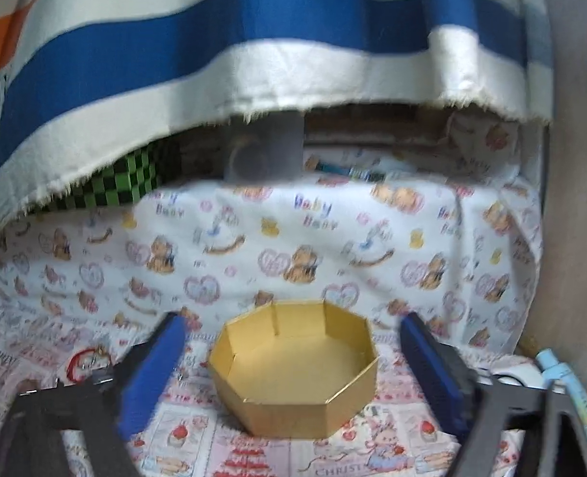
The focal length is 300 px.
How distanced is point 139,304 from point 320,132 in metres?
0.279

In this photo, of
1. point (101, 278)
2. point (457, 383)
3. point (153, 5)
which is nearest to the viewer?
point (457, 383)

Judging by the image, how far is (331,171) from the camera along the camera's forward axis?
0.285 meters

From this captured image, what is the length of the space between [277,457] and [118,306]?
0.232 metres

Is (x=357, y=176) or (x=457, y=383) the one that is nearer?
(x=457, y=383)

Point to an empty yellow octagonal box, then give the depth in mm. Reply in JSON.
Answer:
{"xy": [293, 371], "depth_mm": 224}

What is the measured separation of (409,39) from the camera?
0.690ft

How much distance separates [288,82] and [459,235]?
198mm

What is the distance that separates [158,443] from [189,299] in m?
0.145

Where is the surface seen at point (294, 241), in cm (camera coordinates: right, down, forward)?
(0.1, 0.3, 25.2)

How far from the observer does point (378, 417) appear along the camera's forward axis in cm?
17.2

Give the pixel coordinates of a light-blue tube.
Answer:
[565, 377]

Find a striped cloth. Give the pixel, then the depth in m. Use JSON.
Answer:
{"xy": [245, 29], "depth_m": 0.149}

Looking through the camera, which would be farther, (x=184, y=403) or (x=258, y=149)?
(x=258, y=149)

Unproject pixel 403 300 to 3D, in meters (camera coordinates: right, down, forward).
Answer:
(0.107, 0.061, 0.270)

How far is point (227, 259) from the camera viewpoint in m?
0.259

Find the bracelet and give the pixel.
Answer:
(84, 364)

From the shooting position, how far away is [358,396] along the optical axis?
0.170 meters

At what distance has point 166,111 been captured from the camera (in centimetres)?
20.9

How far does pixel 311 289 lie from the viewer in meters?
0.271

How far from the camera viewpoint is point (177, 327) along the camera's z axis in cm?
9.5
